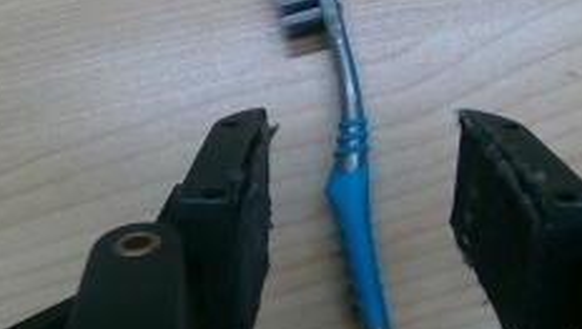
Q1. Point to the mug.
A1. This photo doesn't show any mug.

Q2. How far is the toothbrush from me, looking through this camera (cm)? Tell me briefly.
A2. Depth: 13.6 cm.

